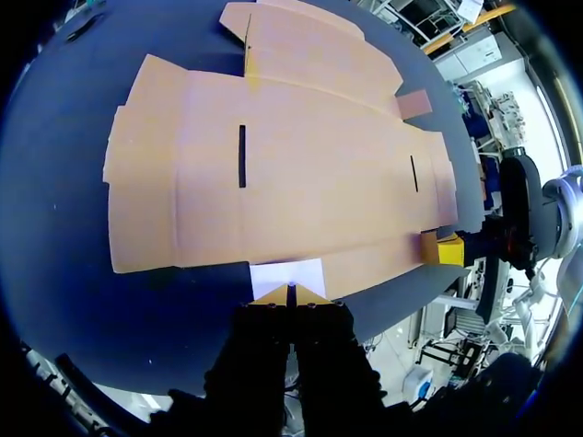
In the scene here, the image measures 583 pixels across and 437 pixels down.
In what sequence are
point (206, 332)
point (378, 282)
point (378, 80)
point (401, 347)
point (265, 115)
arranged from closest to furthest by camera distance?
point (206, 332), point (265, 115), point (378, 282), point (378, 80), point (401, 347)

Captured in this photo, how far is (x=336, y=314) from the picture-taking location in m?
0.07

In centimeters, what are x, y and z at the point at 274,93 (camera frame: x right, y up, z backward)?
(-1.4, 9.7, -12.8)

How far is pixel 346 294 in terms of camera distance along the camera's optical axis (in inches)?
5.49

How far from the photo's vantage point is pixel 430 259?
0.17 meters

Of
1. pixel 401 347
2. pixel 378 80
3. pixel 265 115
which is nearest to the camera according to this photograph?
pixel 265 115

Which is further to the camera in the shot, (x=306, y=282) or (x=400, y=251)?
(x=400, y=251)

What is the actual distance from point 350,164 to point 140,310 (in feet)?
0.61

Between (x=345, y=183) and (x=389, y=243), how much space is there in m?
0.07

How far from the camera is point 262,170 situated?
12.2cm

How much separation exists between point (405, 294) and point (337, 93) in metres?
0.22

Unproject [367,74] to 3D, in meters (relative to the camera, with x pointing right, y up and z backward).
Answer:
(0.095, 0.177, -0.178)

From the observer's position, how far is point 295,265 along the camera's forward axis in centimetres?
12.2

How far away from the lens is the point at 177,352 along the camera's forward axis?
0.09 m

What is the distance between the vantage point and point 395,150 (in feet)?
0.58

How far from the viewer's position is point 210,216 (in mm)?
107

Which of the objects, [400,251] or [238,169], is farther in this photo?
[400,251]

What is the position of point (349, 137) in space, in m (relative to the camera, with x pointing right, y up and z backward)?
(0.050, 0.070, -0.152)

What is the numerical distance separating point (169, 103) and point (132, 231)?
8.9 centimetres

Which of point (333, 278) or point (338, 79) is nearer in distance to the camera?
point (333, 278)

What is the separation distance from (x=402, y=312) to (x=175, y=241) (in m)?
0.22

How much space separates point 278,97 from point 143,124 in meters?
0.10

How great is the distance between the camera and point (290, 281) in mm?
120
